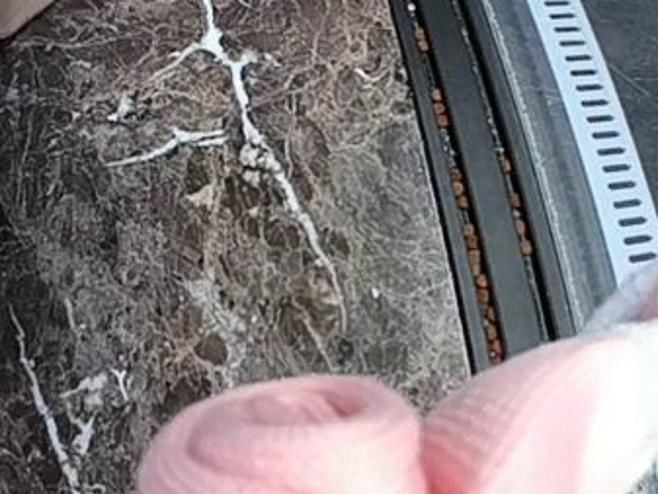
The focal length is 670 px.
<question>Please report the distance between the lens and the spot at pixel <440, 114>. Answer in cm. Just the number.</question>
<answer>38.2</answer>
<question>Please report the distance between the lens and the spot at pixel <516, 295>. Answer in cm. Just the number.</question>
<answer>34.3</answer>
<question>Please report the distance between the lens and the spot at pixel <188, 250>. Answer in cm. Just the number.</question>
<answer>35.4</answer>
